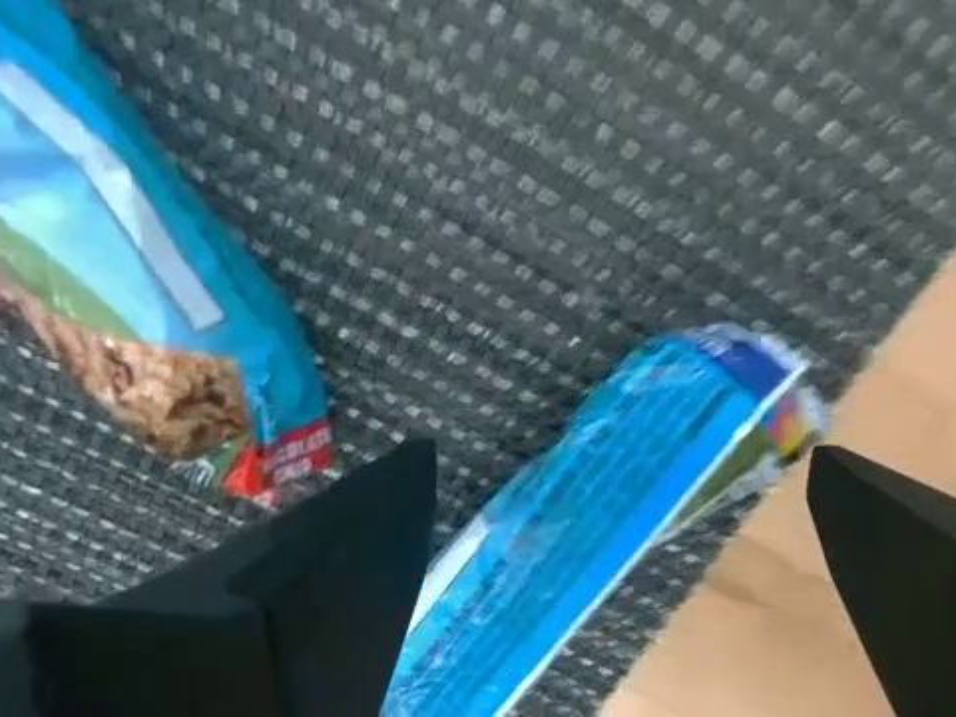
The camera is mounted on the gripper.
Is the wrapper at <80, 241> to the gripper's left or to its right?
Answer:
left
